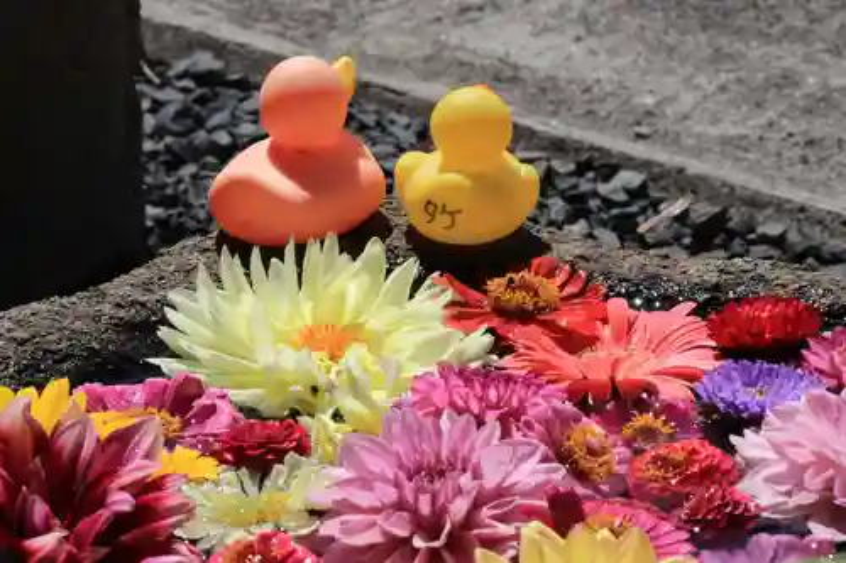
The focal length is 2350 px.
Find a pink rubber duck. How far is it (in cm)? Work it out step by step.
Location: (300, 161)
Edges: (269, 244), (340, 58)
Apparent span = sqrt((340 - 269)^2 + (244 - 58)^2) = 199 px
True span ≈ 8.7 cm
Distance = focal length * true span / apparent span = 2350 * 8.7 / 199 = 102.7 cm
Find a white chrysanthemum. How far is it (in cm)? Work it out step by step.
Location: (308, 325)
Edges: (159, 335), (481, 332)
Apparent span = sqrt((481 - 159)^2 + (335 - 332)^2) = 322 px
True span ≈ 12.9 cm
Distance = focal length * true span / apparent span = 2350 * 12.9 / 322 = 94.1 cm
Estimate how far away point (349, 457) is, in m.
0.830
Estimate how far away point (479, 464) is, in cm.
82.9
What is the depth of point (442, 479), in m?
0.822
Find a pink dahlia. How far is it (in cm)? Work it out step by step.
Location: (626, 355)
Edges: (508, 366), (713, 347)
Apparent span = sqrt((713 - 508)^2 + (366 - 347)^2) = 206 px
True span ≈ 8.4 cm
Distance = focal length * true span / apparent span = 2350 * 8.4 / 206 = 95.8 cm
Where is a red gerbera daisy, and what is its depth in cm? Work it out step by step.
Location: (530, 301)
Edges: (447, 306), (601, 300)
Apparent span = sqrt((601 - 447)^2 + (306 - 300)^2) = 154 px
True span ≈ 6.5 cm
Distance = focal length * true span / apparent span = 2350 * 6.5 / 154 = 99.2 cm
